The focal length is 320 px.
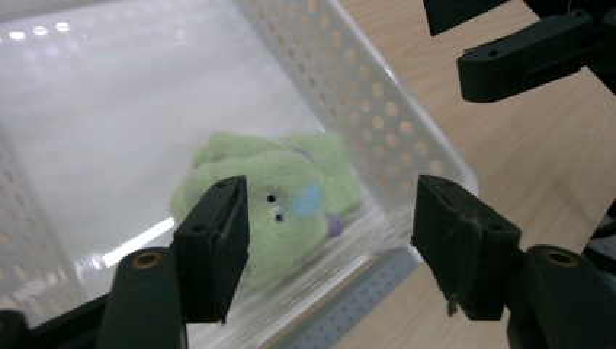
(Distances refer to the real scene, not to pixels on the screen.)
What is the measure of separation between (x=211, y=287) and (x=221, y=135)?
4.95 inches

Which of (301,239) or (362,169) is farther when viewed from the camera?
(362,169)

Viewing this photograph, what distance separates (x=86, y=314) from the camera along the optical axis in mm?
65

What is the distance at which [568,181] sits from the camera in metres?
0.326

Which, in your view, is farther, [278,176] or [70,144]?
[70,144]

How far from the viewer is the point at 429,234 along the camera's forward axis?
0.083m

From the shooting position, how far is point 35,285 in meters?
0.143

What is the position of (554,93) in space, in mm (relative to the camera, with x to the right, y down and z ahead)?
(295, -97, 375)

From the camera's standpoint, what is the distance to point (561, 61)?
0.119 metres

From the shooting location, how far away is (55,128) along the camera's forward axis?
7.84 inches

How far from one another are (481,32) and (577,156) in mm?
180

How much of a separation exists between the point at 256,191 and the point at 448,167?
110 mm

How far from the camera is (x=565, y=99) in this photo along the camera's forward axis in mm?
378

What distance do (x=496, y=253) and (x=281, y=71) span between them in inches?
9.44

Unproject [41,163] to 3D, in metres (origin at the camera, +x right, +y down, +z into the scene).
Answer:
(-0.161, -0.007, 0.189)

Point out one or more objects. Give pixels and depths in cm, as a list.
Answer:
- garment [281, 192]: 16.6 cm

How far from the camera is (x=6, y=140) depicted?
188mm

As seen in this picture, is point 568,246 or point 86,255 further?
point 568,246
